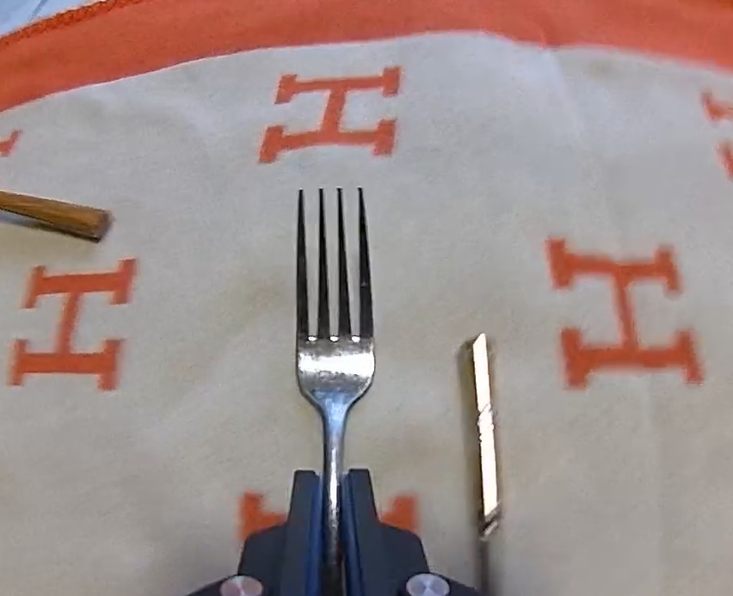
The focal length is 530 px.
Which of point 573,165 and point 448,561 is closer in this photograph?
point 448,561

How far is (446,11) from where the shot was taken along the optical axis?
20.7 cm

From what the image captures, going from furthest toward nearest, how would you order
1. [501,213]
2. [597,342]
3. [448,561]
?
[501,213]
[597,342]
[448,561]

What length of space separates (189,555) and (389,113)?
0.157 m

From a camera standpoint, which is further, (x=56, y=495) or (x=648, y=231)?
(x=648, y=231)

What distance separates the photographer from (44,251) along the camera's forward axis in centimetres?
17.0

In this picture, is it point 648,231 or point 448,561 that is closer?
point 448,561

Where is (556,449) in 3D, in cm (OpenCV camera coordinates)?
(5.1, 3.9, 12.8)

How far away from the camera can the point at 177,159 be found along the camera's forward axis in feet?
0.593

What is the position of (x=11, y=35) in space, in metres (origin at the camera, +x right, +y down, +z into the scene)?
(-0.220, -0.176, 0.249)

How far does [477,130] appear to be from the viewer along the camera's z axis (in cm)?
17.5

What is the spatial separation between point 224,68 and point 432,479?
6.99 inches

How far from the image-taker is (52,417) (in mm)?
142

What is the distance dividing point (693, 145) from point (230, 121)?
0.178m

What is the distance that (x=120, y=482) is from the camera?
132mm

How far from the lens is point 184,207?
0.560ft

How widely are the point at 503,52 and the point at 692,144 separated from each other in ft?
0.274

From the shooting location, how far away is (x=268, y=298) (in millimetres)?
153

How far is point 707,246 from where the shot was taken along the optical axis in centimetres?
15.1

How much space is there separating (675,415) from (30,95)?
1.001ft

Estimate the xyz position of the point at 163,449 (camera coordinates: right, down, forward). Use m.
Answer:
(-0.057, 0.042, 0.136)

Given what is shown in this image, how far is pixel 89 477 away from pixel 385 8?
0.218 m

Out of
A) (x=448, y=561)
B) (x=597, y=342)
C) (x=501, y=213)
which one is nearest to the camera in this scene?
(x=448, y=561)
